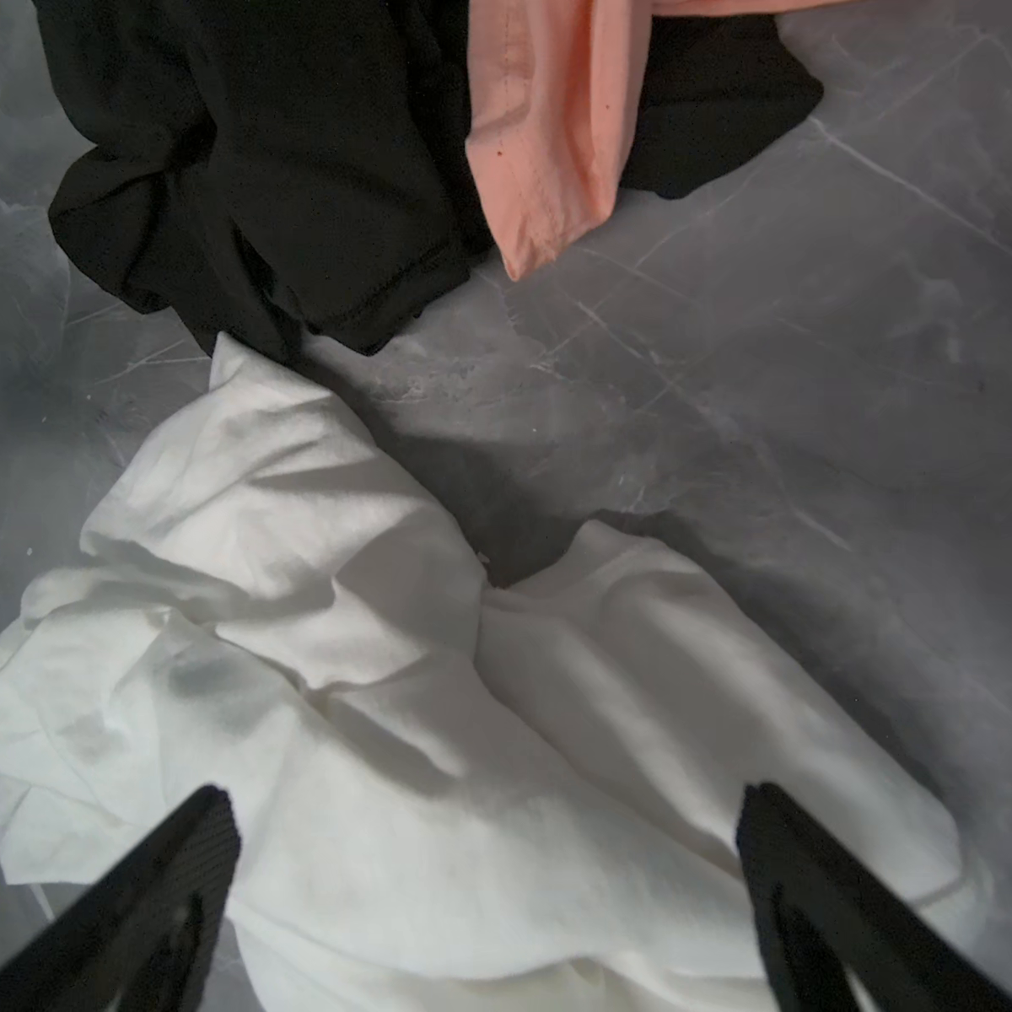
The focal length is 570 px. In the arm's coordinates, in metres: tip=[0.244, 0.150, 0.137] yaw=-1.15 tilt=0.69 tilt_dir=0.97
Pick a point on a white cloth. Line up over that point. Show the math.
White cloth: at (482, 761)
Spot straight below the gripper: (573, 708)
Offset right in the picture ≈ -0.015 m
Offset up in the picture ≈ -0.006 m
Picture right, in the arm's axes = (cos(yaw), sin(yaw)) = (cos(-1.15), sin(-1.15)) = (0.408, -0.913)
Picture up, in the arm's axes = (-sin(yaw), cos(yaw)) = (0.913, 0.408)
Move = offset right × picture right + offset up × picture up = -0.015 × (0.408, -0.913) + (-0.006) × (0.913, 0.408) = (-0.012, 0.011) m
Target = tip + move = (0.244, 0.150) + (-0.012, 0.011) = (0.232, 0.161) m
Length of the move = √((-0.012)² + 0.011²) = 0.016 m
Lined up to begin with (within 0.02 m)? 0.016 < 0.02, so yes
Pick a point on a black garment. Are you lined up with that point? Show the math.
Black garment: at (269, 198)
Spot straight below the gripper: (573, 708)
Offset right in the picture ≈ -0.083 m
Offset up in the picture ≈ 0.141 m
Picture right, in the arm's axes = (cos(yaw), sin(yaw)) = (cos(-1.15), sin(-1.15)) = (0.408, -0.913)
Picture up, in the arm's axes = (-sin(yaw), cos(yaw)) = (0.913, 0.408)
Move = offset right × picture right + offset up × picture up = -0.083 × (0.408, -0.913) + 0.141 × (0.913, 0.408) = (0.095, 0.133) m
Target = tip + move = (0.244, 0.150) + (0.095, 0.133) = (0.339, 0.283) m
Length of the move = √(0.095² + 0.133²) = 0.163 m
Lined up (within 0.02 m)? 0.163 ≥ 0.02, so no
